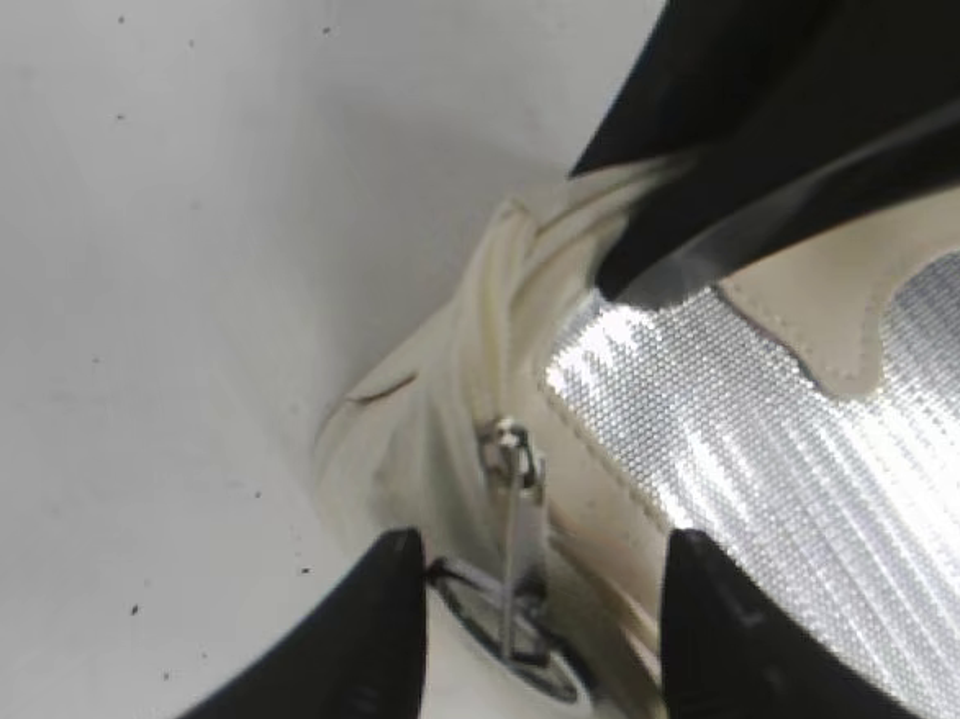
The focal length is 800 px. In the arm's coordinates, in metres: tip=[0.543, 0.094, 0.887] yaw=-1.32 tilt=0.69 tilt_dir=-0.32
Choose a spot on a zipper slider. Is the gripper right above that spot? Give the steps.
Zipper slider: at (520, 467)
Spot straight below the gripper: (543, 604)
Gap right in the picture: about -0.006 m
Gap up in the picture: about 0.019 m
Picture right, in the arm's axes = (cos(yaw), sin(yaw)) = (cos(-1.32), sin(-1.32)) = (0.248, -0.969)
Picture up, in the arm's axes = (-sin(yaw), cos(yaw)) = (0.969, 0.248)
Move = gap right * picture right + gap up * picture up = -0.006 * (0.248, -0.969) + 0.019 * (0.969, 0.248) = (0.017, 0.011) m
Goal = tip + move = (0.543, 0.094) + (0.017, 0.011) = (0.560, 0.105) m
Length of the move = sqrt(0.017^2 + 0.011^2) = 0.02025 m
Lined up (within 0.02 m)? 0.02025 >= 0.02, so no
